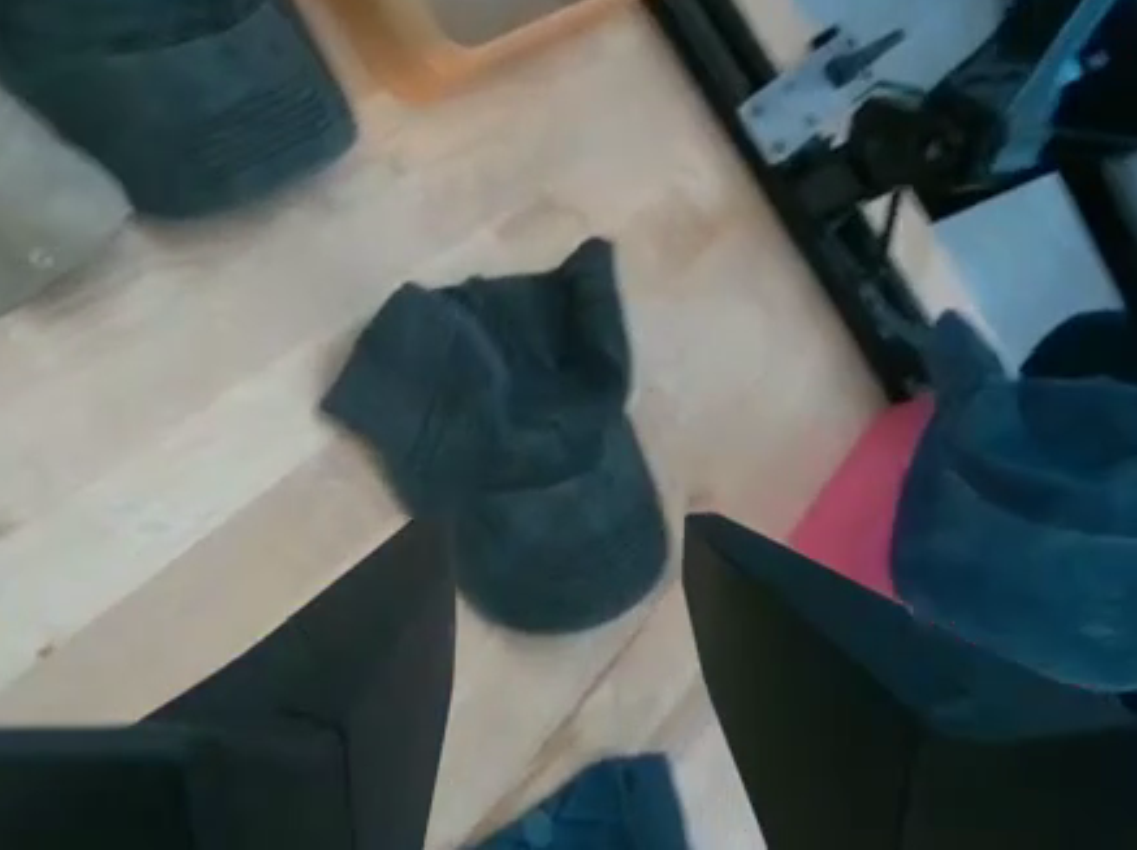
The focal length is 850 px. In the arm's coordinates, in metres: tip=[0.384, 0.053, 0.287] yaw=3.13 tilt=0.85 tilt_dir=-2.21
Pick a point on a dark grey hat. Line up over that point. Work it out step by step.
Dark grey hat: pixel (516, 437)
Spot straight below the gripper: (117, 617)
Offset right in the image ≈ 0.156 m
Offset up in the image ≈ 0.084 m
Image right, in the arm's axes = (cos(yaw), sin(yaw)) = (cos(3.13), sin(3.13)) = (-1.000, 0.012)
Image up, in the arm's axes = (-sin(yaw), cos(yaw)) = (-0.012, -1.000)
Move = offset right × image right + offset up × image up = 0.156 × (-1.000, 0.012) + 0.084 × (-0.012, -1.000) = (-0.157, -0.082) m
Goal = tip + move = (0.384, 0.053) + (-0.157, -0.082) = (0.227, -0.029) m
Length of the move = √((-0.157)² + (-0.082)²) = 0.177 m
Lined up before the move (within 0.02 m)? 0.177 ≥ 0.02, so no
